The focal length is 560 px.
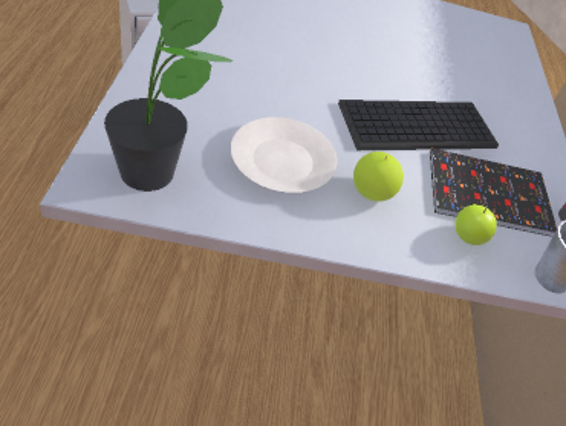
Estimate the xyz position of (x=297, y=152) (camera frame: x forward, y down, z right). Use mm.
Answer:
(970, -105, 27)

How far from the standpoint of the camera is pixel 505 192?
980 mm

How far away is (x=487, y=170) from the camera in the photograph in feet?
3.313

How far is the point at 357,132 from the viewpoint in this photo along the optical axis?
1.016m

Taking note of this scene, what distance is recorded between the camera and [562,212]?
0.966m

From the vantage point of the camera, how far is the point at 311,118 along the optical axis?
1041 millimetres

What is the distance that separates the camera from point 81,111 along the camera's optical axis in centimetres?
230.2

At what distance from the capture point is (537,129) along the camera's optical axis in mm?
1148

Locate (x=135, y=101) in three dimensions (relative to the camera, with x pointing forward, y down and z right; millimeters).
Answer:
(841, -162, -210)

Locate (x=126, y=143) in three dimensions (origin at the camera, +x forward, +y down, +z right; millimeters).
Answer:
(785, -95, -207)

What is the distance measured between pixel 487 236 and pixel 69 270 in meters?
1.383

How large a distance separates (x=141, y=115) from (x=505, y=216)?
0.611 m

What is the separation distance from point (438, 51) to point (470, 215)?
0.570m

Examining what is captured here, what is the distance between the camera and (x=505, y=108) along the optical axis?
3.867 ft

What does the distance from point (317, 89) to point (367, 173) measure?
294mm

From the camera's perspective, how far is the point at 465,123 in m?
1.088
